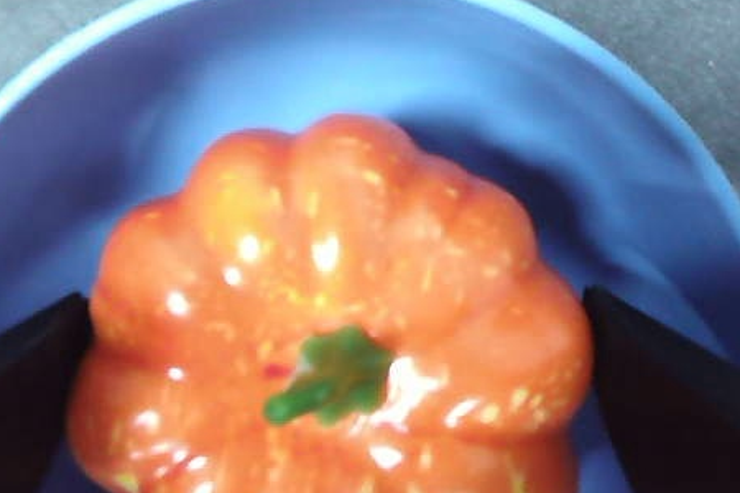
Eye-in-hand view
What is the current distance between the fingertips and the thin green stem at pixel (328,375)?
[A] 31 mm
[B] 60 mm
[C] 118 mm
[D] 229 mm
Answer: A
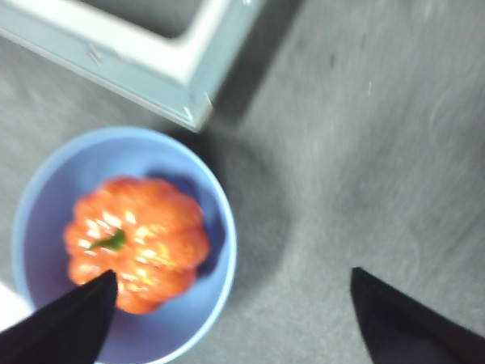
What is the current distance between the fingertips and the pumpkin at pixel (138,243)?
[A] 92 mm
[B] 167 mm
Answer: A
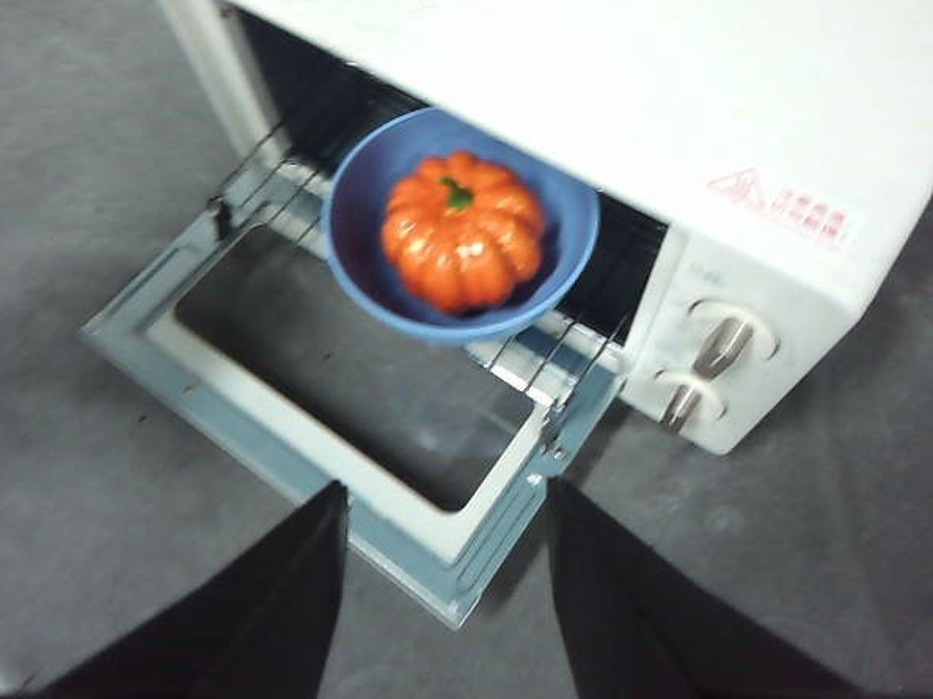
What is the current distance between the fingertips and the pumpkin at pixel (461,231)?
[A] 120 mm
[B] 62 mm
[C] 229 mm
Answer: C
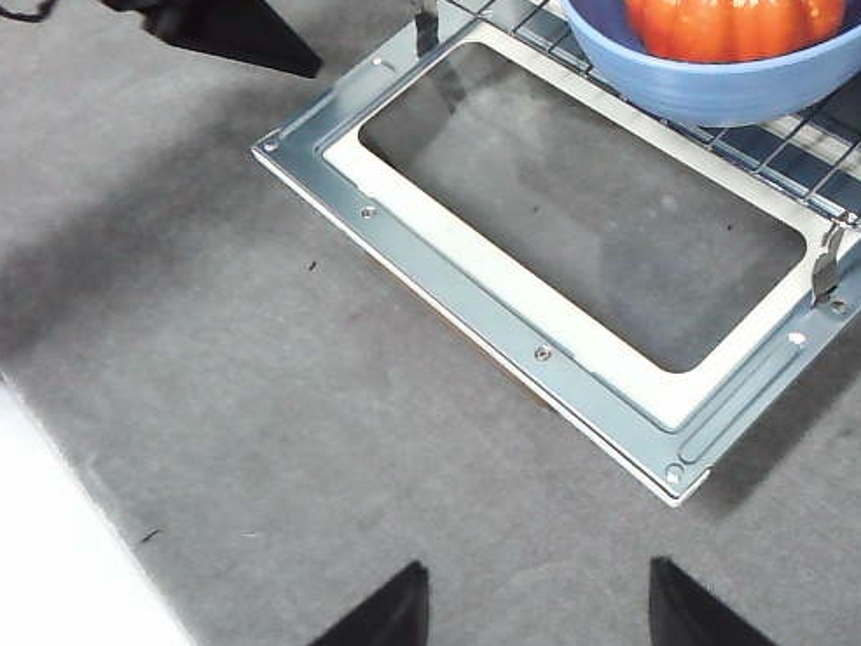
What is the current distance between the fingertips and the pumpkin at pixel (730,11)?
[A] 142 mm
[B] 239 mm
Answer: B
